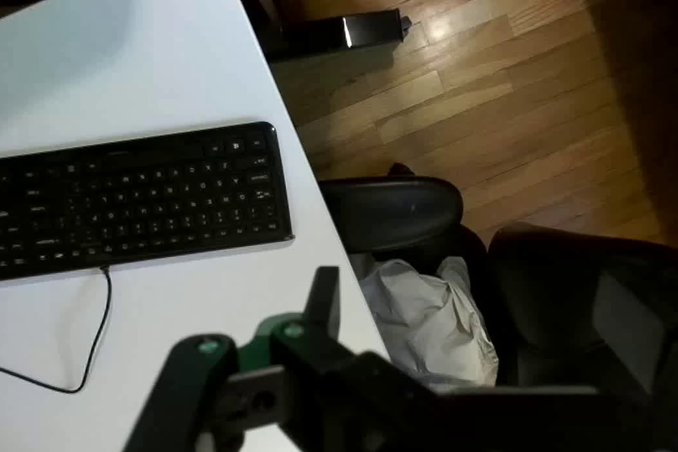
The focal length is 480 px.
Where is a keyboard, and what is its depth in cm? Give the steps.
Location: (168, 196)
Endpoints: (108, 143), (124, 262)
Size in pixels = sqrt((124 - 108)**2 + (262 - 143)**2) = 120 px
Physical size ~ 13.6 cm
Distance from the camera = focal length * physical size / size in pixels = 480 * 13.6 / 120 = 54.4 cm
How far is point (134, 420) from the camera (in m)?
0.60
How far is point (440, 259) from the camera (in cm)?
83.2
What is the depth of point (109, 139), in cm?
55.3
